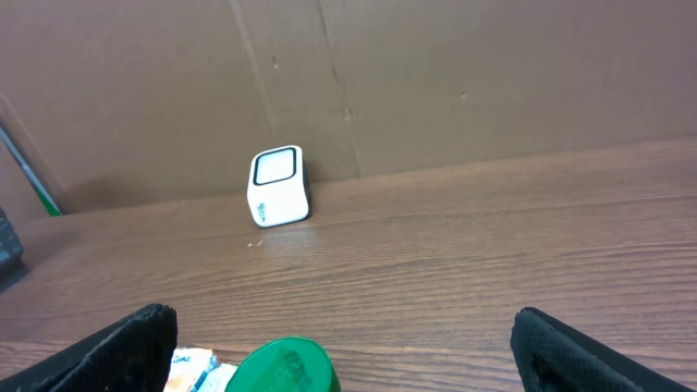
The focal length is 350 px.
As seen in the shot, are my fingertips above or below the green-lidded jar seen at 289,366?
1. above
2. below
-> 1
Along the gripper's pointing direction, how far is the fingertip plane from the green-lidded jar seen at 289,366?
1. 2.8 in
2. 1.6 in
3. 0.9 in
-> 1
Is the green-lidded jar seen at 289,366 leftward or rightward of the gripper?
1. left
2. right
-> 1
